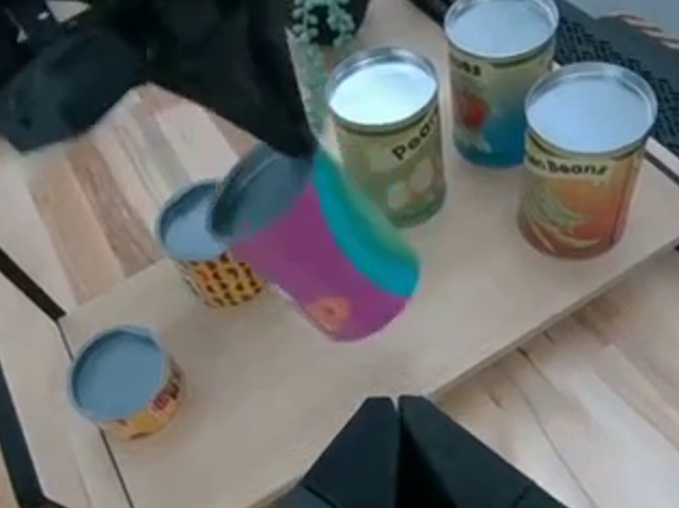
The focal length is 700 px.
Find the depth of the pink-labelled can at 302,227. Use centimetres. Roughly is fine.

approx. 29cm

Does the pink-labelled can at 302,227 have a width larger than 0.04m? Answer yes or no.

yes

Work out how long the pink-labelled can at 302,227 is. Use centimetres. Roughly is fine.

approx. 10cm

